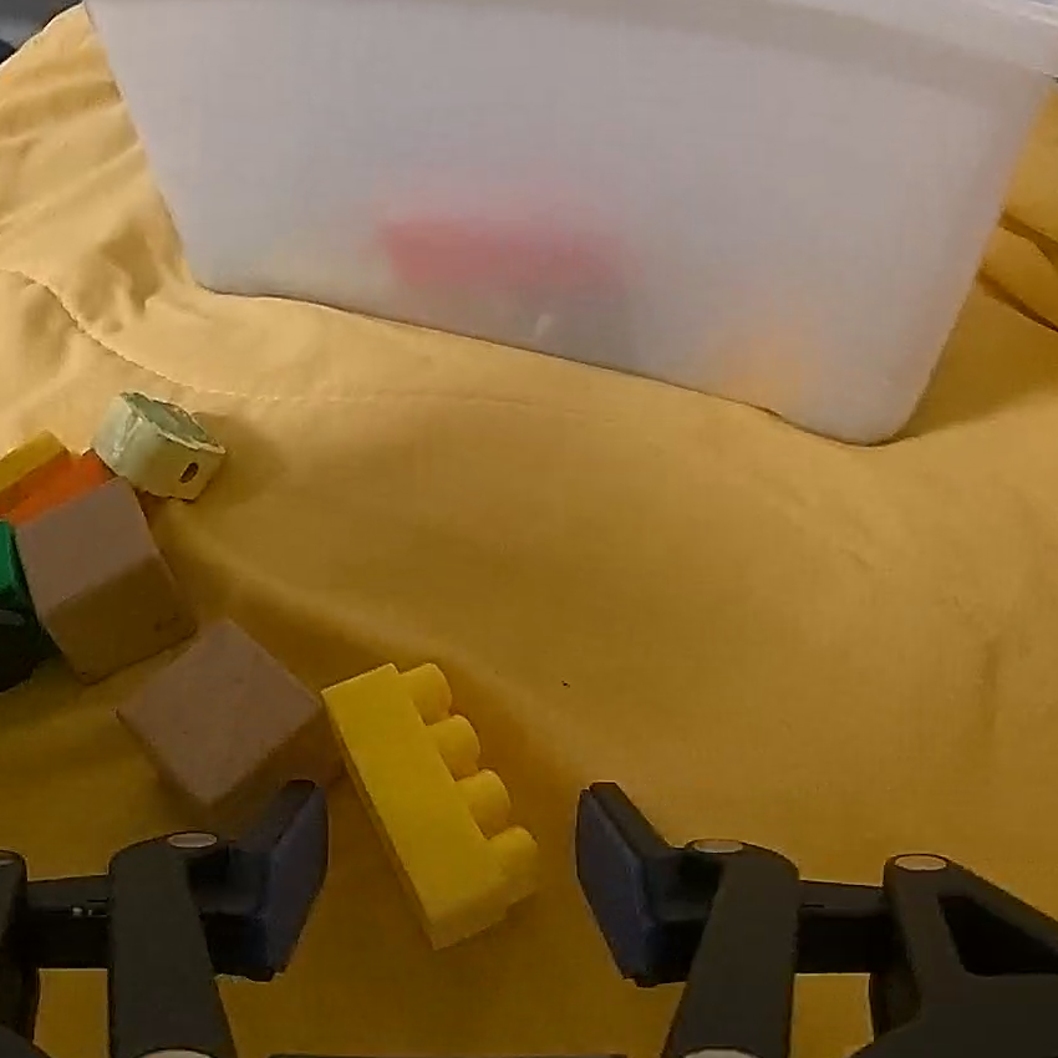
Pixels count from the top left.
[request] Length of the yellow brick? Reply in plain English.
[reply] Roughly 5.2 cm.
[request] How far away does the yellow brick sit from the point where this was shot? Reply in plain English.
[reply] Roughly 15.6 cm.
